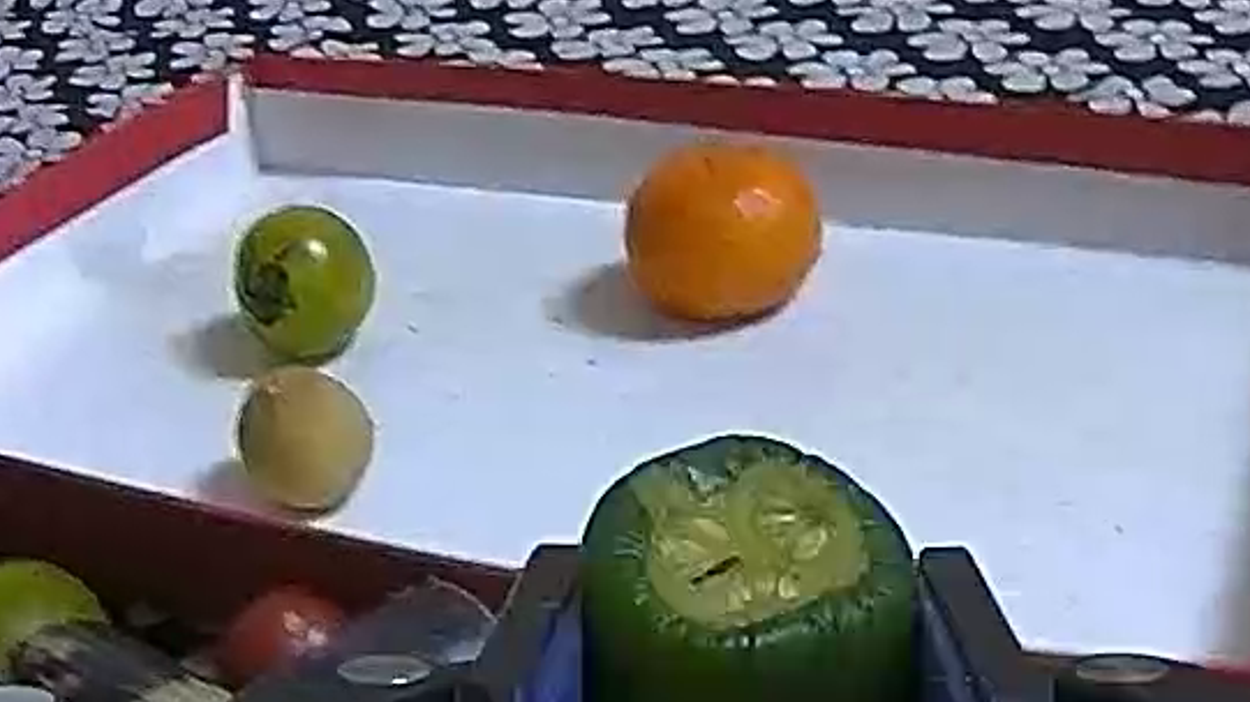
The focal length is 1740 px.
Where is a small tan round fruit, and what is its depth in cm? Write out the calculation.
Pixel: (306, 435)
Edge pixels: (245, 398), (360, 475)
Size in pixels = √((360 - 245)² + (475 - 398)²) = 138 px
Real size ≈ 2.7 cm
Depth = focal length × real size / size in pixels = 1740 × 2.7 / 138 = 34.0 cm
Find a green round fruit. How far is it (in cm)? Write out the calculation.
Pixel: (306, 278)
Edge pixels: (234, 282), (375, 282)
Size in pixels = 375 - 234 = 141 px
Real size ≈ 3.2 cm
Depth = focal length × real size / size in pixels = 1740 × 3.2 / 141 = 39.5 cm
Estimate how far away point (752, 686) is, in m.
0.119
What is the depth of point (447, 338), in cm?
39.2
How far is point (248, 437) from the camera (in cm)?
32.7
